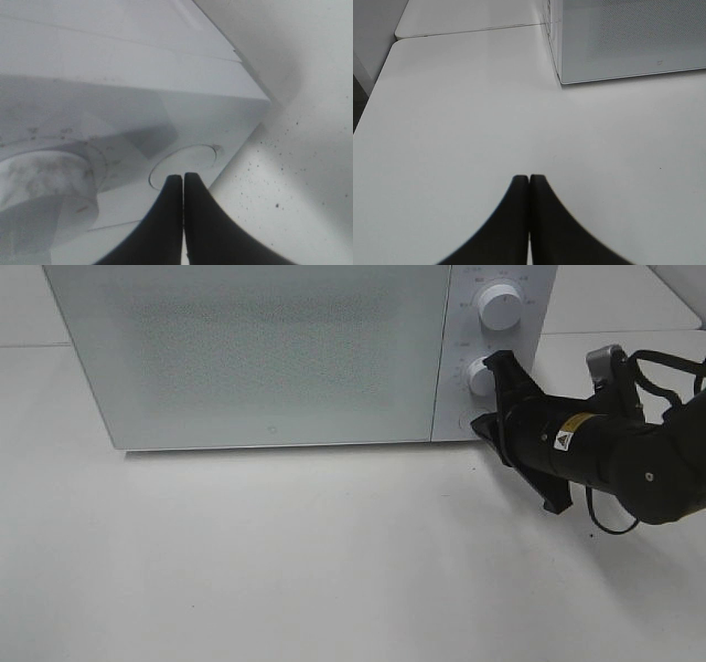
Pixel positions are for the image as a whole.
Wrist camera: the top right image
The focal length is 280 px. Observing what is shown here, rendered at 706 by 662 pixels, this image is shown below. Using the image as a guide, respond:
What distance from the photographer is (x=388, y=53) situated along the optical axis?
0.653 m

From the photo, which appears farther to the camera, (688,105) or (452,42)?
(452,42)

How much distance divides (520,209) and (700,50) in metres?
0.510

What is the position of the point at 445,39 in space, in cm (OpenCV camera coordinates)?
(-19.7, -21.8, 66.0)

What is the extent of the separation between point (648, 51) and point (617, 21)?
9.0 centimetres

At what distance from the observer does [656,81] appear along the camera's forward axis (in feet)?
1.680

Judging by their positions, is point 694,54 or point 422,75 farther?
point 422,75

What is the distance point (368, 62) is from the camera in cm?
56.3

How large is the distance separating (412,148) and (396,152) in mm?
24

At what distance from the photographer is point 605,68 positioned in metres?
0.488

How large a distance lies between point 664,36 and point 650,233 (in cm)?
29.9

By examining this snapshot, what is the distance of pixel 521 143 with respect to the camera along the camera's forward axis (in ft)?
1.461

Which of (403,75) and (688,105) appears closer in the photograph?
(688,105)

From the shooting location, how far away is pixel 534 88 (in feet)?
1.725

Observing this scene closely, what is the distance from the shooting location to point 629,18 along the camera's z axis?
0.418 m

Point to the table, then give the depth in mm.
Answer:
[460, 112], 501 mm

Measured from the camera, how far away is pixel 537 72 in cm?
55.6

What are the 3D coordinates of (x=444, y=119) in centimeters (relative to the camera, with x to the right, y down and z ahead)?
(-14.7, -2.2, 49.1)
